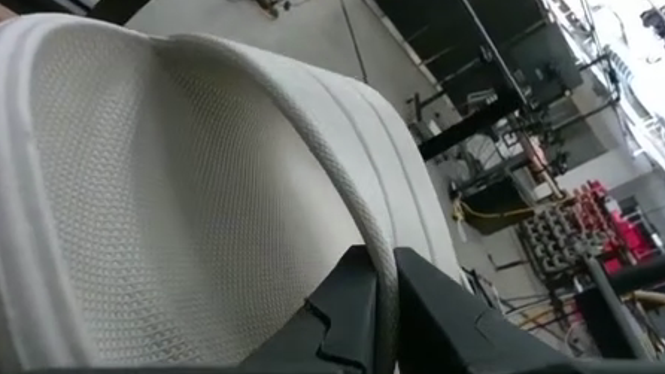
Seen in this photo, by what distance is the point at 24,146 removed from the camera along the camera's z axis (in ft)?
0.31

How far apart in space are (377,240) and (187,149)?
0.09 meters

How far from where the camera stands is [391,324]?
0.290ft

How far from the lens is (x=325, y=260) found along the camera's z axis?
0.524 feet

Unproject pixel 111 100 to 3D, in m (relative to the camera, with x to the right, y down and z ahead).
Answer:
(-0.065, -0.025, 0.141)

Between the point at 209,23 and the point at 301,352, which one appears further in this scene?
the point at 209,23

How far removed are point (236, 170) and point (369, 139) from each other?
61mm

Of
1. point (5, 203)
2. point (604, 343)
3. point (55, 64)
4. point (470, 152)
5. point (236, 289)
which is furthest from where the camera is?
point (470, 152)

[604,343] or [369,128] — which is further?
[604,343]

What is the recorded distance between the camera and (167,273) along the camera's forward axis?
0.15 meters

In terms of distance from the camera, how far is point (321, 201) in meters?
0.17

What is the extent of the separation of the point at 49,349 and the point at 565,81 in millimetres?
4615

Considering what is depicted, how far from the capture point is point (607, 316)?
845 mm

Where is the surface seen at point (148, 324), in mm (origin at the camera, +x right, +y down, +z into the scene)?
(-52, 39, 138)

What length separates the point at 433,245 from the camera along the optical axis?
4.57 inches

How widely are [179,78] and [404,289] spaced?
4.14 inches

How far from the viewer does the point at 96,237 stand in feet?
0.44

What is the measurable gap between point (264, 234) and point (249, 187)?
1.7 cm

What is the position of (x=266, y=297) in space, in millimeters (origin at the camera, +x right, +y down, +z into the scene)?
(-22, 37, 162)

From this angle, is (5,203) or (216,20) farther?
(216,20)

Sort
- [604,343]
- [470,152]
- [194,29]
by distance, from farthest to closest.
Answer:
[470,152] → [194,29] → [604,343]

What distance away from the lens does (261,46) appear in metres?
2.71

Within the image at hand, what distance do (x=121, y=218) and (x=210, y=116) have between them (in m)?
0.04
